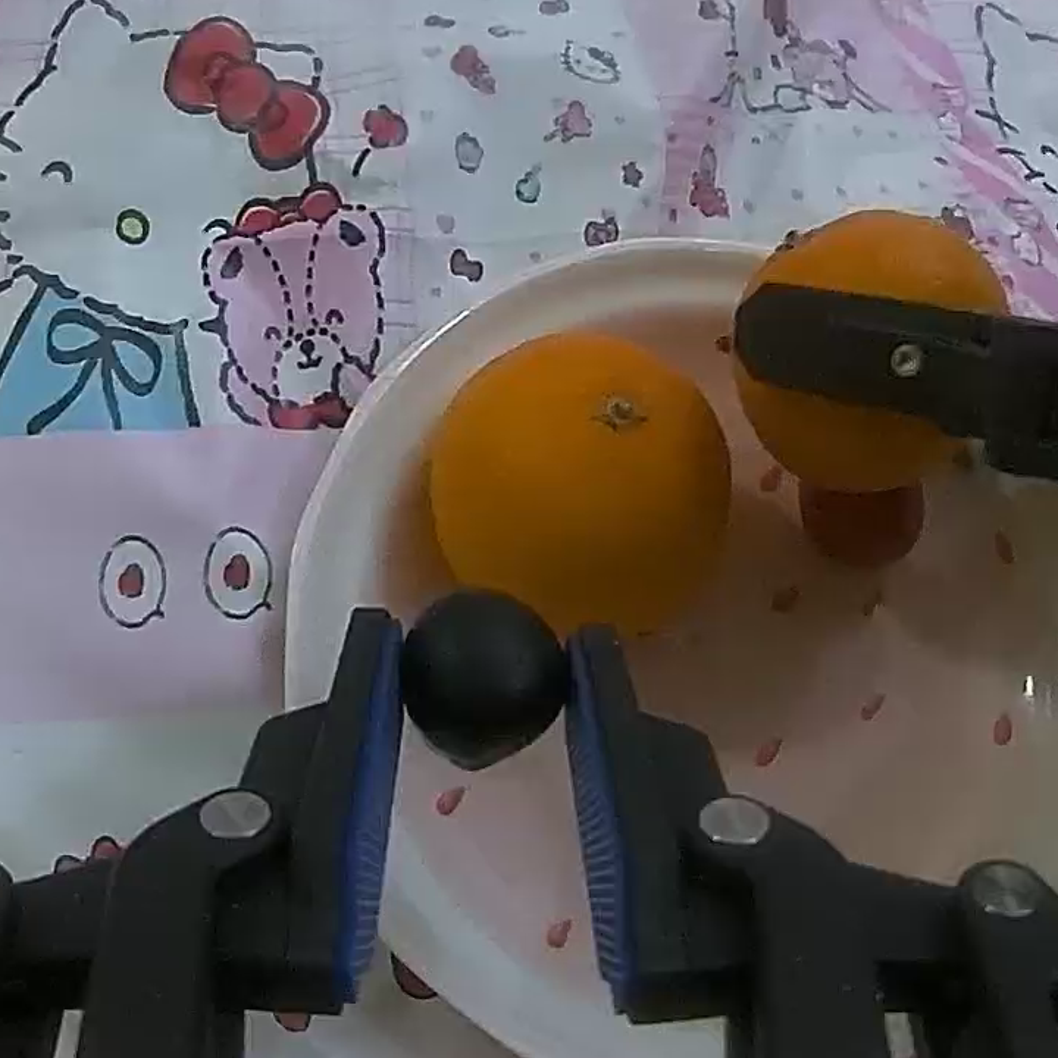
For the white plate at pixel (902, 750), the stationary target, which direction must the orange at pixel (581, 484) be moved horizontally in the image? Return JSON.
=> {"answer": "right"}
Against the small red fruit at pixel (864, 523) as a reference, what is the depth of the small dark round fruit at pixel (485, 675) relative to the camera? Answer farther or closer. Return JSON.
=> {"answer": "closer"}
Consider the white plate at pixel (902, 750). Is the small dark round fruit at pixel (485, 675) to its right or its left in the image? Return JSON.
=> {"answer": "left"}
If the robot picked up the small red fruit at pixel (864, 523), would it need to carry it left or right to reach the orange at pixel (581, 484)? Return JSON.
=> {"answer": "left"}
